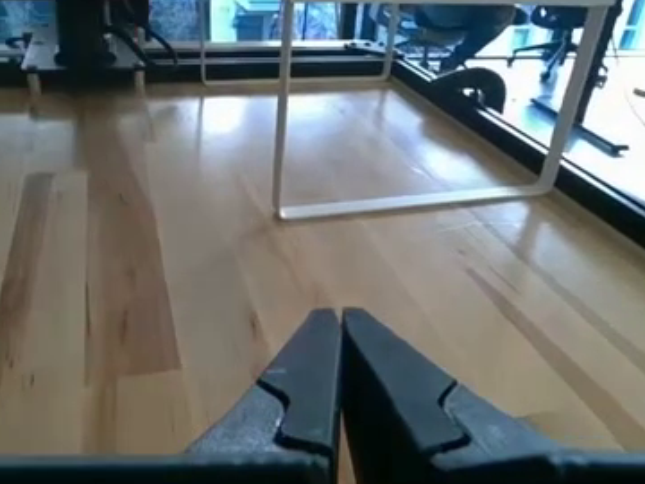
How far does the point at (92, 255) sit from the point at (617, 131)? [metres]
3.126
Distance, the point at (181, 241) to the point at (346, 230)? [metres]
0.108
Does the point at (346, 230) or the point at (400, 371) sit farther from the camera?
point at (346, 230)
What's the distance from my viewpoint to the point at (92, 255)? [metres]
0.346
Next: the point at (181, 241) or the point at (617, 131), which is closer to the camera?
point at (181, 241)
how far is it the point at (314, 210) to the point at (400, 371)
[metres]
0.335
